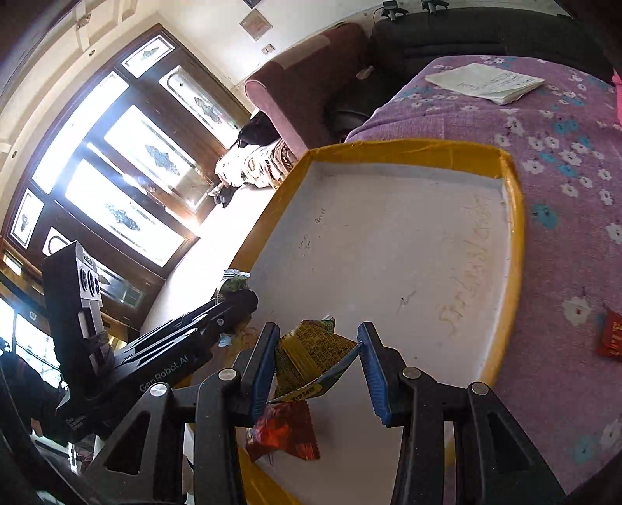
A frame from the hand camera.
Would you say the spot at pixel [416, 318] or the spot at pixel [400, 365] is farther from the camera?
the spot at pixel [416, 318]
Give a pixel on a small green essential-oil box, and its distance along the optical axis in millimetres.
This image doesn't seem to have a small green essential-oil box in it.
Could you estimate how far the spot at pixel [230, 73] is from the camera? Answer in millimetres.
roughly 2089 millimetres
